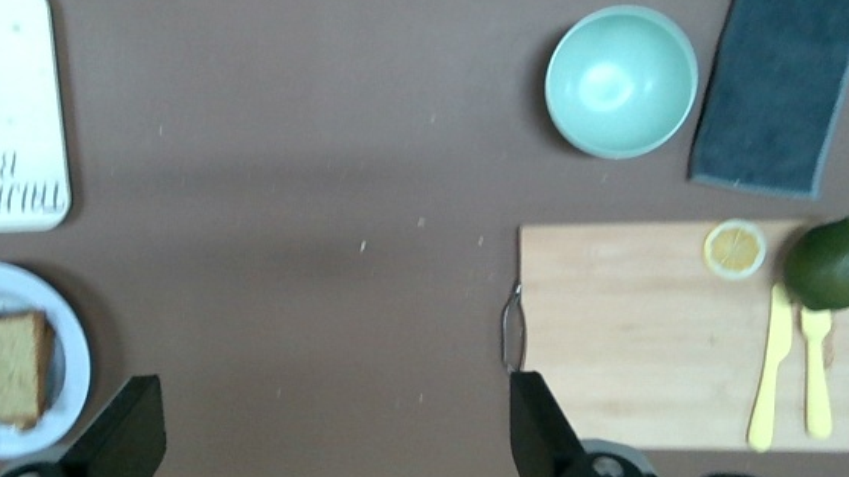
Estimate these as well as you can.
Query: Could you tell me the width of the green bowl? No need to be exact. Answer in a sentence.
Result: The estimated width of the green bowl is 13 cm.
Query: the lemon slice, width
No need to be exact. Answer in a sentence.
Result: The breadth of the lemon slice is about 6 cm.
Query: What is the depth value of the lemon slice? No need to be exact. Answer in a sentence.
Result: The lemon slice appears at a camera distance of 58 cm.
